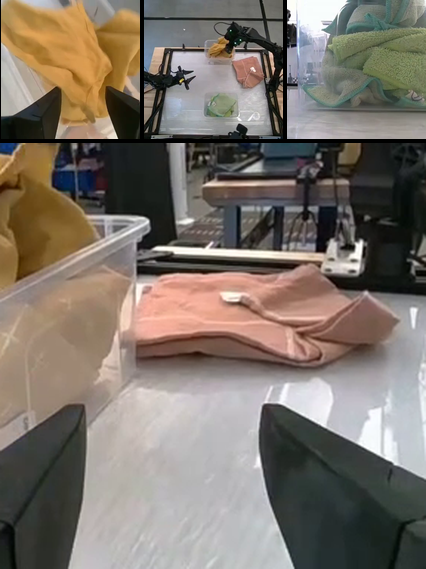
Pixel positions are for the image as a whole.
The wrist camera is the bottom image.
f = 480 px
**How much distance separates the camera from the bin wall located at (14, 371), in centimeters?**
28.8 centimeters.

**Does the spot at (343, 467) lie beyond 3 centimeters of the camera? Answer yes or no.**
Yes.

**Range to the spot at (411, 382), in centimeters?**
46.2 centimeters.

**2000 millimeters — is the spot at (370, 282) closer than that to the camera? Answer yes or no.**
Yes.

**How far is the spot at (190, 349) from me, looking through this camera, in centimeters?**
50.1 centimeters.

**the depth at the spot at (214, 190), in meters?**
1.838 meters.

